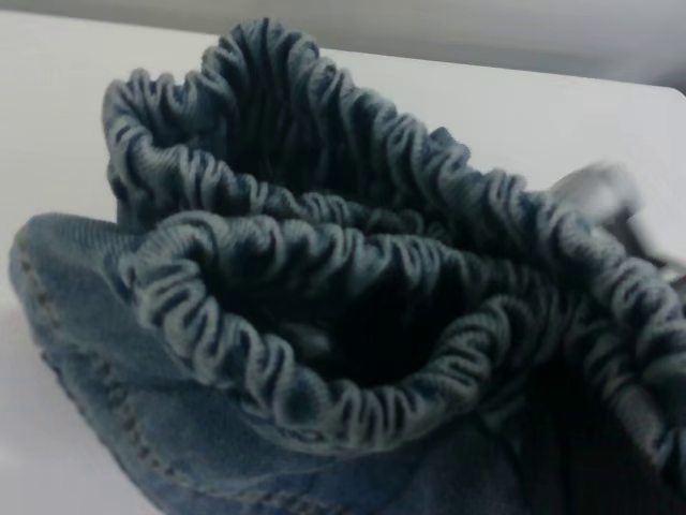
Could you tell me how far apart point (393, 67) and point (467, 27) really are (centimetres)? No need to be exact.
About 13 cm, straight-line.
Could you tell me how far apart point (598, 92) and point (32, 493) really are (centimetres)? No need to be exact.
About 55 cm, straight-line.
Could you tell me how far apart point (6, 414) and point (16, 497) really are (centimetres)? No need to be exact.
About 3 cm, straight-line.
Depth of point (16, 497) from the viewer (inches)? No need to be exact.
It's 10 in away.
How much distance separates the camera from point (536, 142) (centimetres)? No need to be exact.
The camera is 53 cm from point (536, 142).
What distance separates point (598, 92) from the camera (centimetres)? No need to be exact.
Maybe 60 cm.
